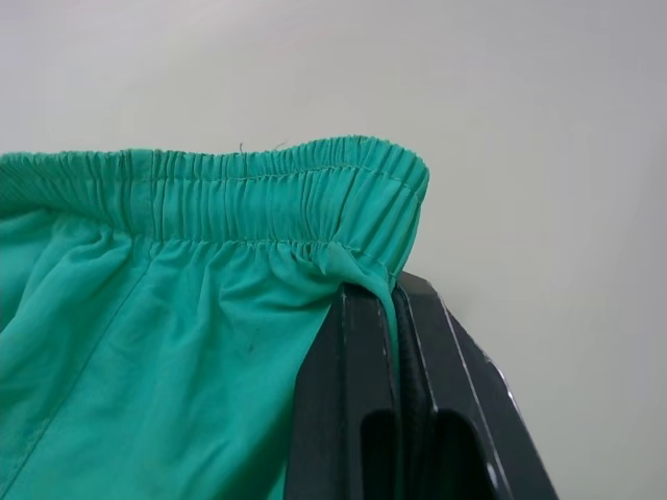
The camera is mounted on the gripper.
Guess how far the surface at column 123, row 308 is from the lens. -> 0.110 m
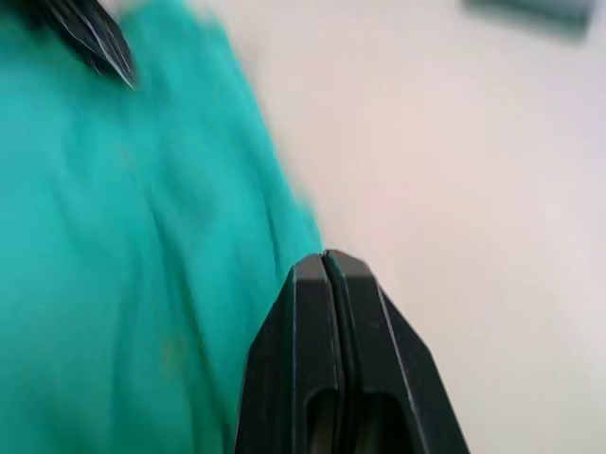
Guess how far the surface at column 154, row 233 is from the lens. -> 0.155 m
